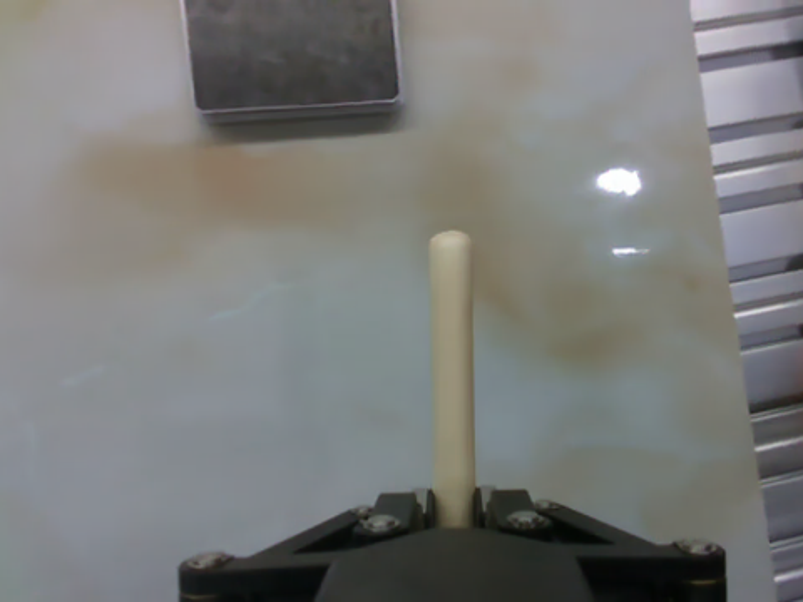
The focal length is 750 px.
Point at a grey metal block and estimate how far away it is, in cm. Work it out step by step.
Pixel: (290, 61)
Edges: (191, 61), (400, 61)
Size in pixels = 400 - 191 = 209 px
Actual size ≈ 10.1 cm
Depth = focal length * actual size / size in pixels = 750 * 10.1 / 209 = 36.2 cm
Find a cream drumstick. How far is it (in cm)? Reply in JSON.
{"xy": [449, 377], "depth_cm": 15.9}
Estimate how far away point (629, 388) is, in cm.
42.5
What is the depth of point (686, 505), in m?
0.43
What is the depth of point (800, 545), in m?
0.45
